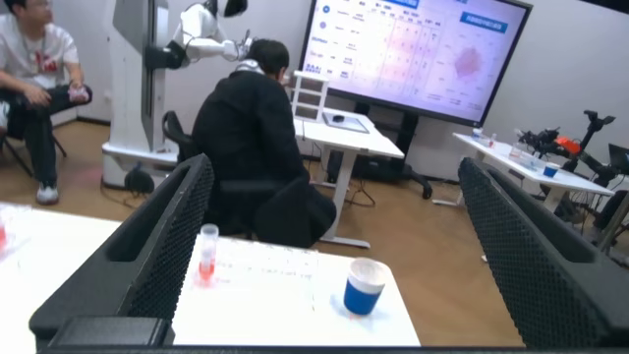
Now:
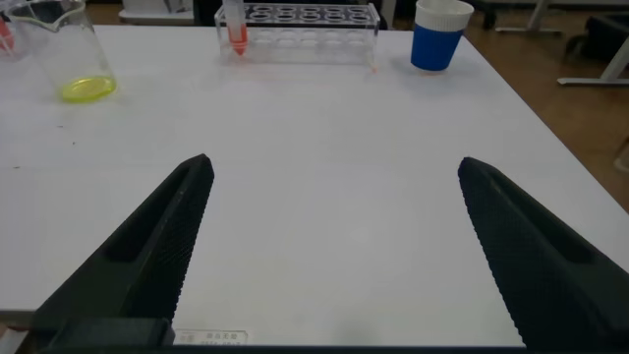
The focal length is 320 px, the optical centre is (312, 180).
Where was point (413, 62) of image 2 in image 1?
[345, 304]
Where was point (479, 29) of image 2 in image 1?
[419, 197]
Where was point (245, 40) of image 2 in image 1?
[212, 272]
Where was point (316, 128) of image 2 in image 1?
out of view
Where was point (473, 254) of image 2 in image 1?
out of view
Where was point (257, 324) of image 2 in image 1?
out of view
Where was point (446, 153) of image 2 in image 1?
out of view
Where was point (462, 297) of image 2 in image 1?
out of view
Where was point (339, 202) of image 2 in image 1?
out of view
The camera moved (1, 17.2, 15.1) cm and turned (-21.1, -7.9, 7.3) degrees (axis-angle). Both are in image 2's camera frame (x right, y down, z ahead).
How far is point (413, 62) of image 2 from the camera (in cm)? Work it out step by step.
Match in image 1: (345, 304)
Lens distortion: small
Corrected for the turn = (345, 304) rotated by (21.1, 7.9, -7.3) degrees = (395, 174)
Shift in y = 174 - 62 = 112 px
Pixels from centre = 174 - 180 = -6 px
Depth = (focal length * move down - pixels from centre * move ahead) / shift = (320 * 17.2 - (-6) * 15.1) / 112 = (5504 - (-90.6)) / 112 = 5594.6 / 112 = 50.0 cm
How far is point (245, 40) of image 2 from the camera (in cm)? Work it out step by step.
Match in image 1: (212, 272)
Lens distortion: small
Corrected for the turn = (212, 272) rotated by (21.1, 7.9, -7.3) degrees = (266, 159)
Shift in y = 159 - 40 = 119 px
Pixels from centre = 159 - 180 = -21 px
Depth = (focal length * move down - pixels from centre * move ahead) / shift = (320 * 17.2 - (-21) * 15.1) / 119 = (5504 - (-317.1)) / 119 = 5821.1 / 119 = 48.9 cm
